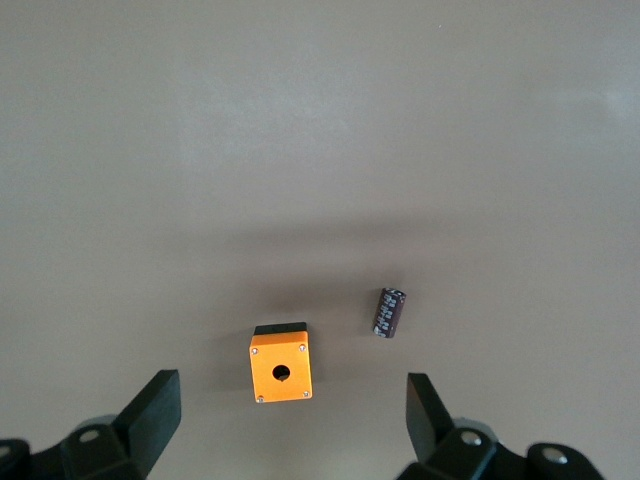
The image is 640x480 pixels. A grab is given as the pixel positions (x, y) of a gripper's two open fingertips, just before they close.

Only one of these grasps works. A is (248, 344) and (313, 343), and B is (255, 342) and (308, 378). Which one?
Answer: A

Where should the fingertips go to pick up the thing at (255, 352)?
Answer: [[248, 363], [316, 357]]

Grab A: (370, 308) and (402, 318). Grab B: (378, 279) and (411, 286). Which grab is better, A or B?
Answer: A

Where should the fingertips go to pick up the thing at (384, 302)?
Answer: [[370, 307], [404, 314]]

